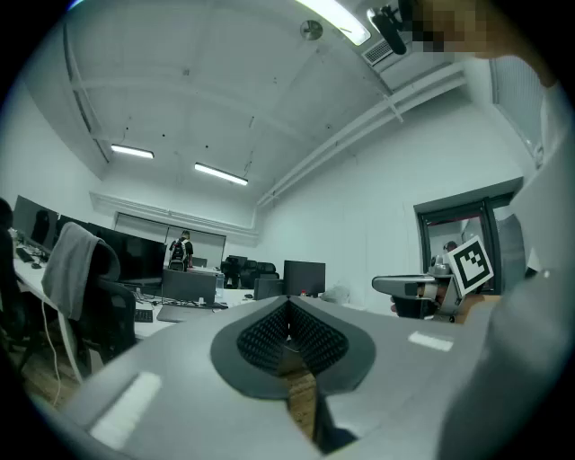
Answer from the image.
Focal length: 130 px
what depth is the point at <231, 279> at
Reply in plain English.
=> The z-distance from the camera to the point at <231, 279> is 10.1 feet.
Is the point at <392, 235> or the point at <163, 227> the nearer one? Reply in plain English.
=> Of the point at <392, 235> and the point at <163, 227>, the one in front from the camera's view is the point at <392, 235>.
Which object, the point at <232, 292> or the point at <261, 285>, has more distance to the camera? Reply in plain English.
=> Of the point at <232, 292> and the point at <261, 285>, the one farther from the camera is the point at <232, 292>.
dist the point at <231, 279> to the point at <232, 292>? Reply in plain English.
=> The distance of the point at <231, 279> from the point at <232, 292> is about 5.9 feet.
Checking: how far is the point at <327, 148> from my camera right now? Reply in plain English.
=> The camera sees the point at <327, 148> at a depth of 6.6 feet.
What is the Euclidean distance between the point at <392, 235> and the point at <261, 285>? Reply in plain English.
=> Measured point to point, the point at <392, 235> and the point at <261, 285> are 4.7 feet apart.
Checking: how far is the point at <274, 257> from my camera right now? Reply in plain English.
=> By my estimate, the point at <274, 257> is 10.7 feet from the camera.
